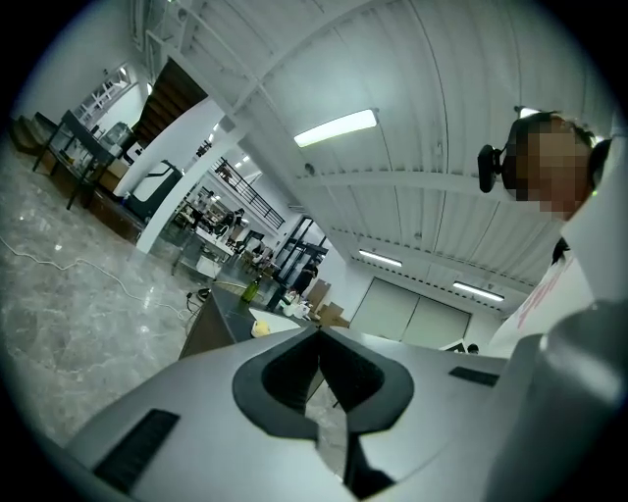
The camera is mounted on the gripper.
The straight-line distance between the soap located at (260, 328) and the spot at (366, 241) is 3.67 m.
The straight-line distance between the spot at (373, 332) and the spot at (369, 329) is 0.15 m.
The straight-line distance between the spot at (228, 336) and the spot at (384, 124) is 2.16 m.
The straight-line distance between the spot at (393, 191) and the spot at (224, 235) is 3.02 m.
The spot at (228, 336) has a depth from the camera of 0.39 m.
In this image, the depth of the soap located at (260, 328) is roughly 0.47 m.
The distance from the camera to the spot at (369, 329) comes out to 4.25 m.
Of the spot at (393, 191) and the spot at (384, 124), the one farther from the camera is the spot at (393, 191).
